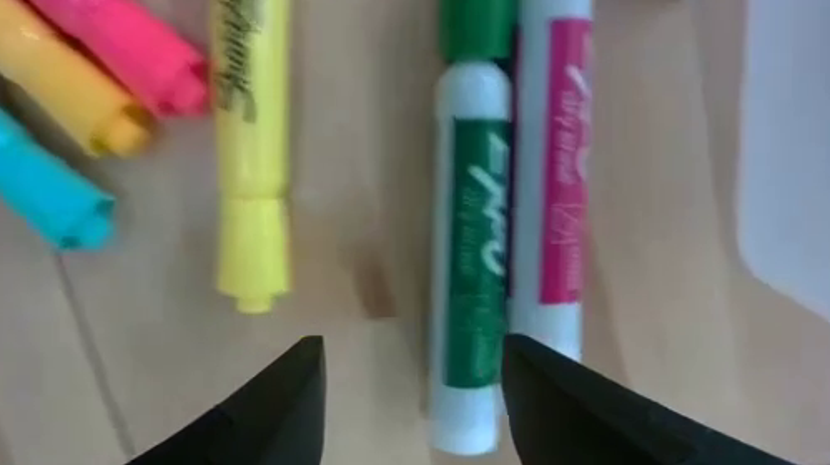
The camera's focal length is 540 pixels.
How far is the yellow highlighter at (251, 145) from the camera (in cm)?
12.2
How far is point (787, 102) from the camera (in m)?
0.130
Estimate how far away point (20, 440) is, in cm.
15.5
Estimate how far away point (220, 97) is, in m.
0.122
